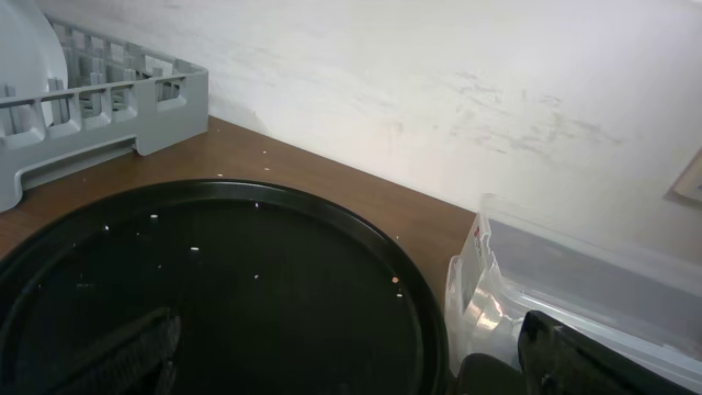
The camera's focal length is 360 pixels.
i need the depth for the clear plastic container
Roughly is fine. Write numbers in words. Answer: forty-three centimetres
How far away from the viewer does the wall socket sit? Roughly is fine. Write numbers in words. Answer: fifty-two centimetres
